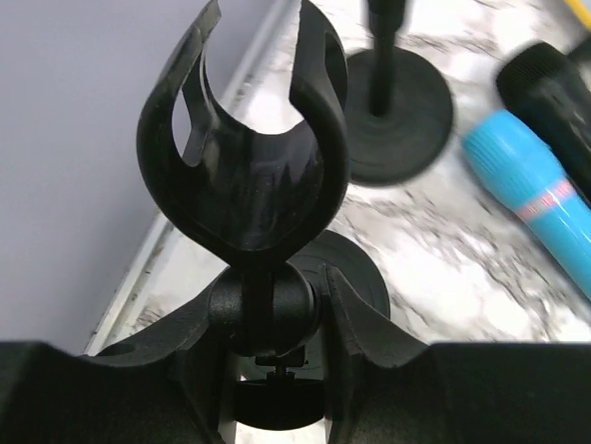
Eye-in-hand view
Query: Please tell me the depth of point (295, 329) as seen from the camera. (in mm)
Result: 92 millimeters
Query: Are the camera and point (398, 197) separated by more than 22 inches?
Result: no
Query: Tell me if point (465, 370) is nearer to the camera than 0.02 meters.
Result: no
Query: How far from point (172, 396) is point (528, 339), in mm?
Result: 270 millimeters
